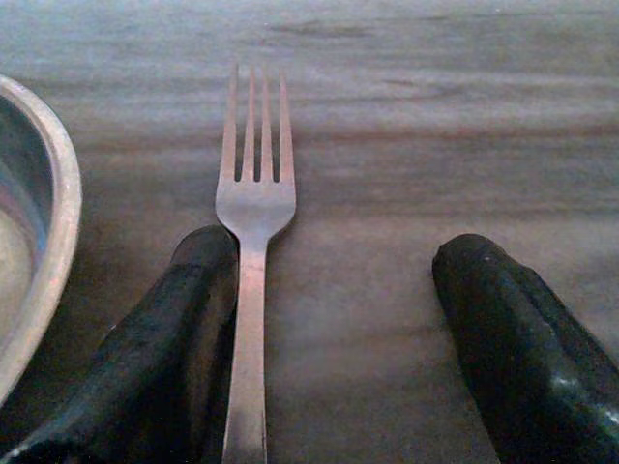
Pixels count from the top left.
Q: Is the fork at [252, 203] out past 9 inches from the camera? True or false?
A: False
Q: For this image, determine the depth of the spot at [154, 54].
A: Roughly 6.2 inches
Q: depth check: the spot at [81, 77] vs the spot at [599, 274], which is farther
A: The spot at [81, 77]
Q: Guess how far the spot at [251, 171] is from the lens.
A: Roughly 4.7 inches
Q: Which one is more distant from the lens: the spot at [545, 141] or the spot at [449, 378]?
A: The spot at [545, 141]
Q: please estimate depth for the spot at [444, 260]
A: Roughly 3.9 inches
